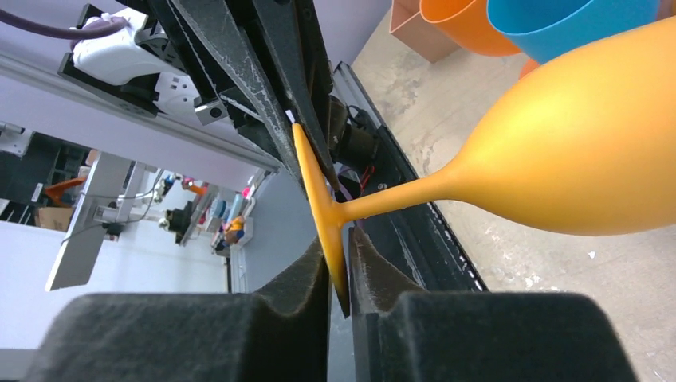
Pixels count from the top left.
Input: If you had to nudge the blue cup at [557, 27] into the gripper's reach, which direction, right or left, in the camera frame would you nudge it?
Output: left
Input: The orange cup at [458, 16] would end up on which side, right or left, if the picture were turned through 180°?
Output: left
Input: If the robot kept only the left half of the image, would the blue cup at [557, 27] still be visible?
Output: no
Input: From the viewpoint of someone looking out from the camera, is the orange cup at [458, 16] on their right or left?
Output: right
